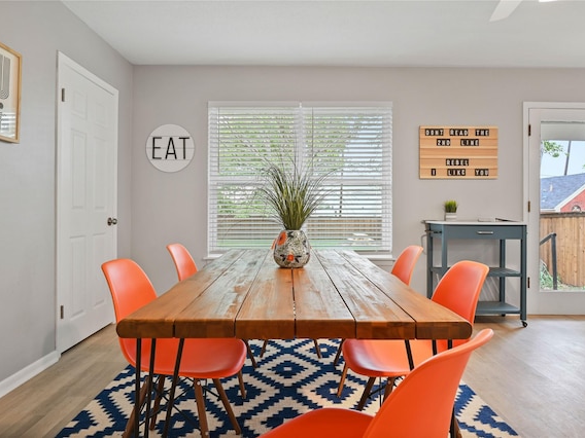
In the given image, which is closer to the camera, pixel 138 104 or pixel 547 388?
pixel 547 388

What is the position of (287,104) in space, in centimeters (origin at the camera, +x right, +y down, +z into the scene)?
(-5, -117, 414)

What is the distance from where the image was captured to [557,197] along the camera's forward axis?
13.7ft

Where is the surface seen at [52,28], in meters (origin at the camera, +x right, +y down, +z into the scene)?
(-1.65, -1.31, 2.79)

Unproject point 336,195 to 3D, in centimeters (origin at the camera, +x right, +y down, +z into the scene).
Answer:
(45, -24, 421)

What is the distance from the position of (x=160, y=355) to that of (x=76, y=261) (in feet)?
6.14

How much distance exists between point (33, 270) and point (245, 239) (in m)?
2.00

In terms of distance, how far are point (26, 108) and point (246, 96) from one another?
210cm

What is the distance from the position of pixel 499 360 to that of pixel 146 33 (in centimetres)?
376

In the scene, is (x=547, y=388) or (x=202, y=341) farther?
(x=547, y=388)

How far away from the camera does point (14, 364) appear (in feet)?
7.89

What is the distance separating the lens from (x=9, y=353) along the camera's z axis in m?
2.37

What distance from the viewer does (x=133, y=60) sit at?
4.02m

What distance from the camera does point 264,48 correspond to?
371 cm

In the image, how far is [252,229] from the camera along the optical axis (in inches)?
166

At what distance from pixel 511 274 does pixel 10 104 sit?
413cm

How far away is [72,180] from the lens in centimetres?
307

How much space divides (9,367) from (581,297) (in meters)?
4.96

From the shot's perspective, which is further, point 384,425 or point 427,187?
point 427,187

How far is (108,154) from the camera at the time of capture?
367 centimetres

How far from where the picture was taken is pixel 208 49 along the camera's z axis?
12.3 ft

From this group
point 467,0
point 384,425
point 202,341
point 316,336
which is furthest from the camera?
point 467,0

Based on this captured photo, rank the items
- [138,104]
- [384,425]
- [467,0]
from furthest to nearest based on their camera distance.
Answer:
[138,104] > [467,0] > [384,425]
